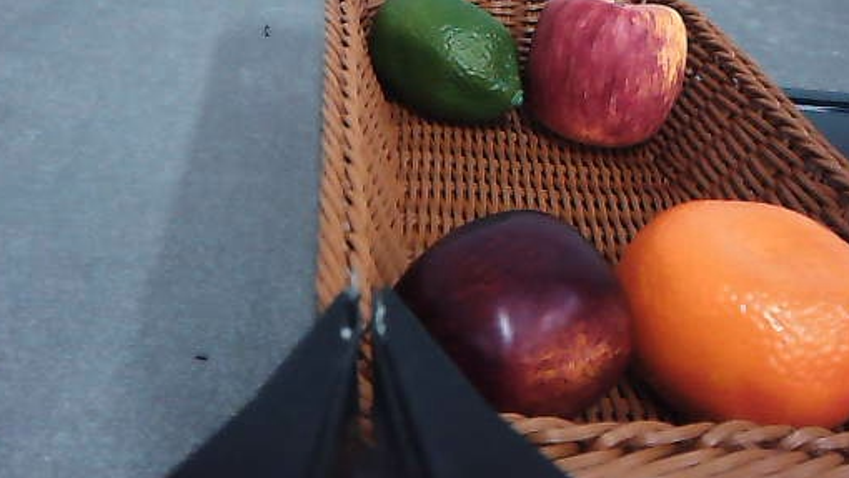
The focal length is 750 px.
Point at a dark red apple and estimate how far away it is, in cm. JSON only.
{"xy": [521, 308], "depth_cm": 19.9}
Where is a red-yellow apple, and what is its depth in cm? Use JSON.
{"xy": [605, 65], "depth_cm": 33.2}
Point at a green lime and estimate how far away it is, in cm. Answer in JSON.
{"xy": [446, 54], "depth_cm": 34.8}
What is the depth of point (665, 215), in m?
0.250
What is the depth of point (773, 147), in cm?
31.2
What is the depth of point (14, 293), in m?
0.271
